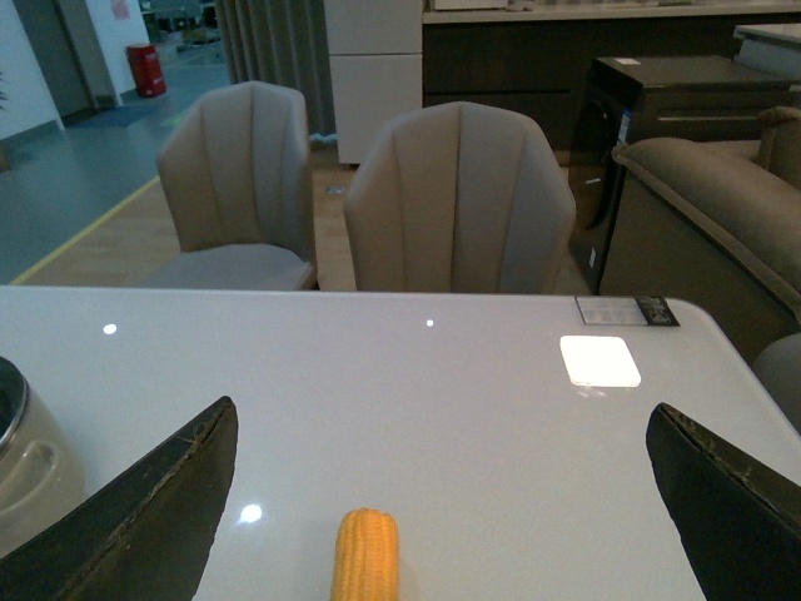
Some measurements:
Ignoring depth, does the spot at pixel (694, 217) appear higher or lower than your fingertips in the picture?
Higher.

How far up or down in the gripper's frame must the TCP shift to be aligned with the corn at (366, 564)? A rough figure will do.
Down by 26 cm.

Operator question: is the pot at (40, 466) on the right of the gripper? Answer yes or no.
No.

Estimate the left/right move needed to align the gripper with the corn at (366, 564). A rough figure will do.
Left by 3 cm.

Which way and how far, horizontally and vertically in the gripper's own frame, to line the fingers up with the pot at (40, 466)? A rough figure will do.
Left by 29 cm; down by 23 cm.

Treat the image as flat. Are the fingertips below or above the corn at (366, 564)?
Above.

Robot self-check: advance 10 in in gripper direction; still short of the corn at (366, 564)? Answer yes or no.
No.

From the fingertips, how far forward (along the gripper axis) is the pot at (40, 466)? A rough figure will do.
19 cm.

